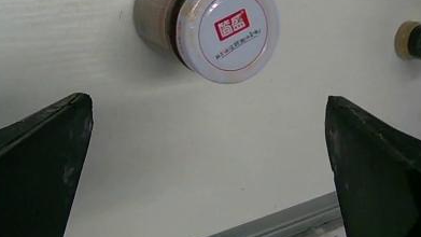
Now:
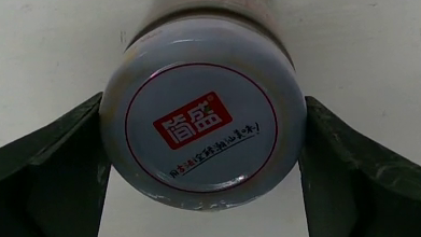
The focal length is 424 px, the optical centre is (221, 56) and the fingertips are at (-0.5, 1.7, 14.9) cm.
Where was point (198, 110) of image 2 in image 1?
[236, 18]
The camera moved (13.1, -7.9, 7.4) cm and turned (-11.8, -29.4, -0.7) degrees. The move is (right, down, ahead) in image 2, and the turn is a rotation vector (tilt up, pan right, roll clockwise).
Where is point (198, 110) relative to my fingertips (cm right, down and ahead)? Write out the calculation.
In image 1: (236, 18)
Lens distortion: small
With the camera's turn undone = (236, 18) rotated by (11.8, 29.4, 0.7) degrees = (489, -88)
Disparity in x = 489 - 198 = 291 px
Pixels from centre = 489 - 221 = 268 px
Depth = (focal length * move right - pixels from centre * move ahead) / disparity = (424 * 13.1 - 268 * 7.4) / 291 = (5554.4 - 1983.2) / 291 = 3571.2 / 291 = 12.3 cm
Right of the camera = (x - centre x) * depth / focal length = (198 - 221) * 12.3 / 424 = -0.7 cm
Down from the camera = (y - centre y) * depth / focal length = (110 - 56) * 12.3 / 424 = 1.6 cm
From the fingertips = (right, down, depth) - fingertips = (-0.7, 1.6, 12.3) - (-0.5, 1.7, 14.9) = (-0.2, -0.1, -2.6) cm
If I closed now, would that point be between the fingertips? no
